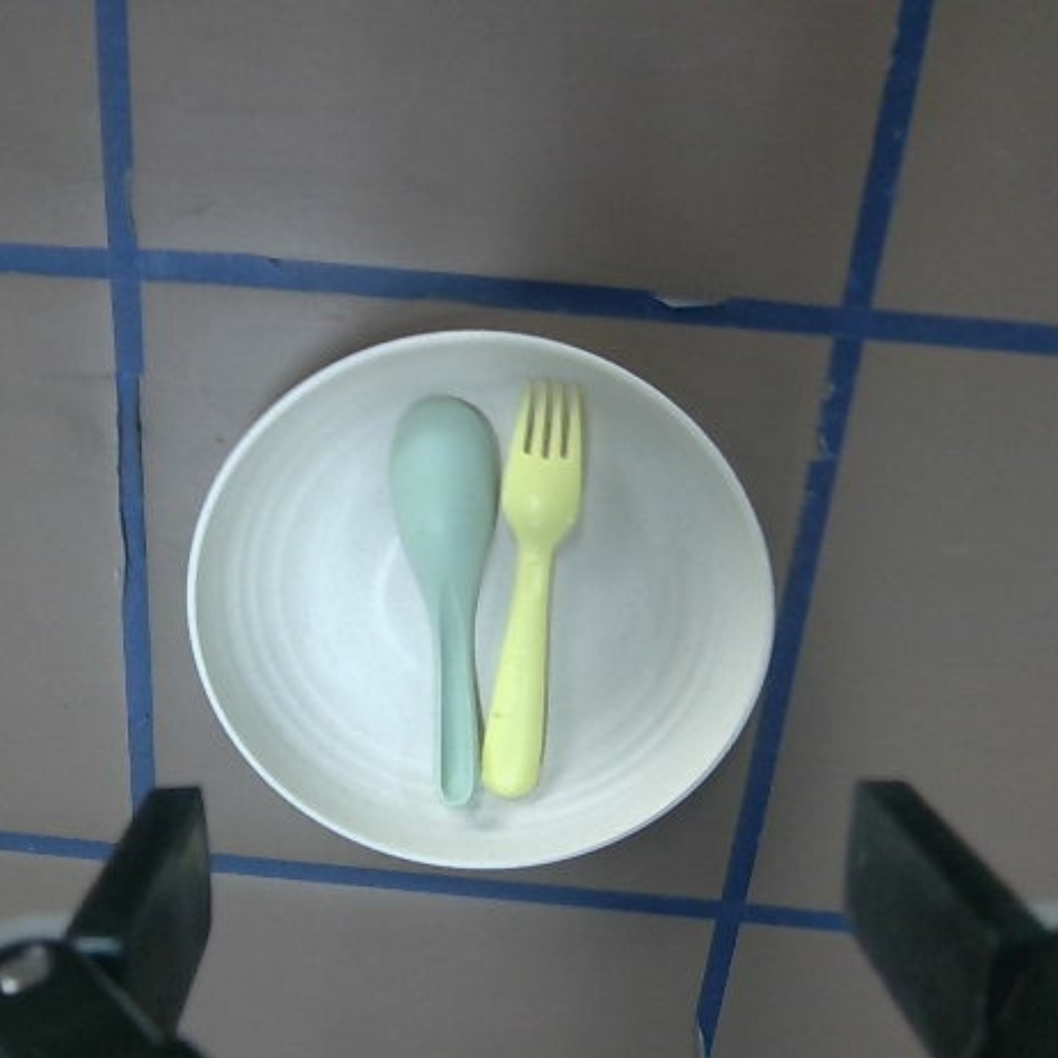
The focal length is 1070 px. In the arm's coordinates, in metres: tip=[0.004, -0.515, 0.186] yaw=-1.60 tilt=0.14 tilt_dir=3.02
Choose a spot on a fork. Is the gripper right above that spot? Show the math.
Fork: at (538, 485)
Spot straight below the gripper: (503, 445)
Error right in the picture: about 0.011 m
Error up in the picture: about -0.011 m
Picture right, in the arm's axes = (cos(yaw), sin(yaw)) = (cos(-1.60), sin(-1.60)) = (-0.029, -1.000)
Picture up, in the arm's axes = (-sin(yaw), cos(yaw)) = (1.000, -0.029)
Move = error right * picture right + error up * picture up = 0.011 * (-0.029, -1.000) + (-0.011) * (1.000, -0.029) = (-0.011, -0.011) m
Target = tip + move = (0.004, -0.515) + (-0.011, -0.011) = (-0.007, -0.526) m
Distance to move = sqrt((-0.011)^2 + (-0.011)^2) = 0.016 m
Lined up (within 0.02 m)? 0.016 < 0.02, so yes
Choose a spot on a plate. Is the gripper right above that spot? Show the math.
Plate: at (305, 615)
Spot straight below the gripper: (503, 445)
Error right in the picture: about -0.071 m
Error up in the picture: about -0.062 m
Picture right, in the arm's axes = (cos(yaw), sin(yaw)) = (cos(-1.60), sin(-1.60)) = (-0.029, -1.000)
Picture up, in the arm's axes = (-sin(yaw), cos(yaw)) = (1.000, -0.029)
Move = error right * picture right + error up * picture up = -0.071 * (-0.029, -1.000) + (-0.062) * (1.000, -0.029) = (-0.060, 0.073) m
Target = tip + move = (0.004, -0.515) + (-0.060, 0.073) = (-0.056, -0.442) m
Distance to move = sqrt((-0.060)^2 + 0.073^2) = 0.094 m
Lined up (within 0.02 m)? 0.094 >= 0.02, so no
